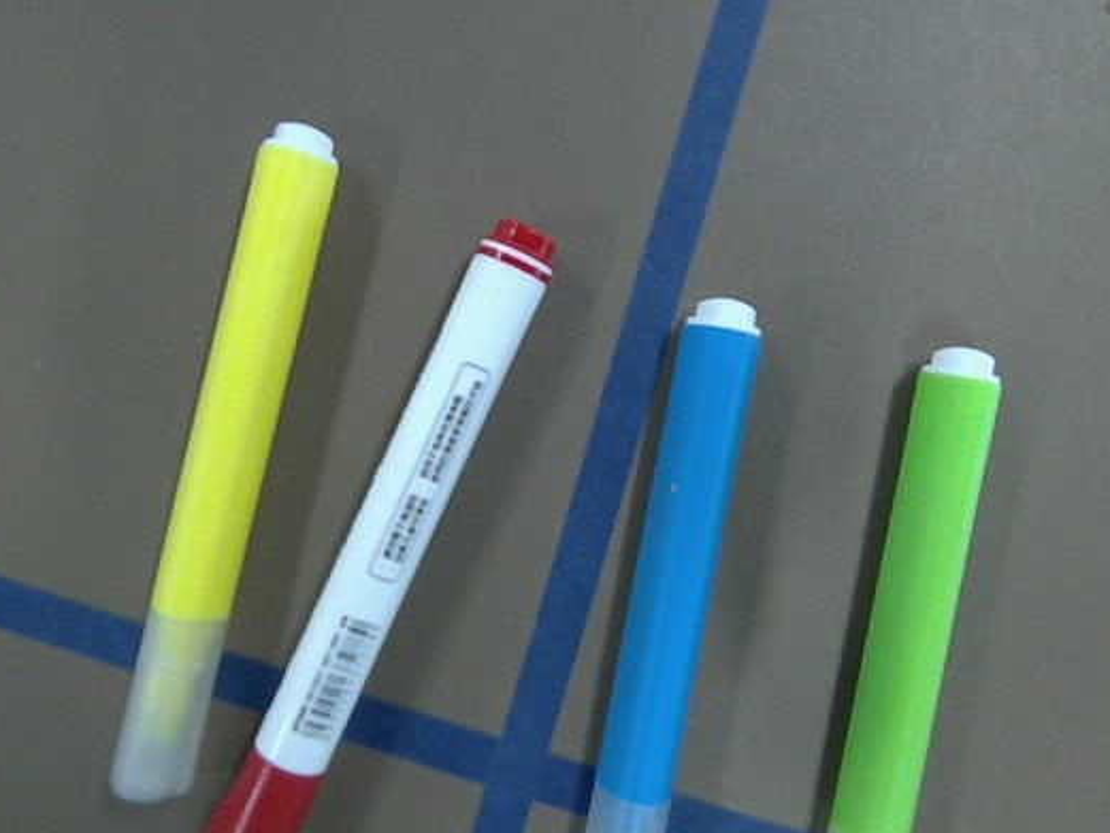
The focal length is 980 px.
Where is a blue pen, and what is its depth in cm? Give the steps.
Position in the image: (719, 341)
Endpoints: (630, 595), (706, 609)
Size in the image = sqrt((706 - 630)^2 + (609 - 595)^2) = 77 px
Physical size ≈ 1.5 cm
Distance = focal length * physical size / size in the image = 980 * 1.5 / 77 = 19.1 cm
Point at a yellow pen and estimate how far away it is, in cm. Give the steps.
Position in the image: (292, 167)
Endpoints: (143, 801), (306, 126)
Size in the image = sqrt((306 - 143)^2 + (801 - 126)^2) = 694 px
Physical size ≈ 13.4 cm
Distance = focal length * physical size / size in the image = 980 * 13.4 / 694 = 18.9 cm
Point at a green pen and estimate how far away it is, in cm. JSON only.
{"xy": [957, 395], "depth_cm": 18.8}
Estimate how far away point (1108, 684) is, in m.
0.199
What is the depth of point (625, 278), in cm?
20.2
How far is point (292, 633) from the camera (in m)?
0.201
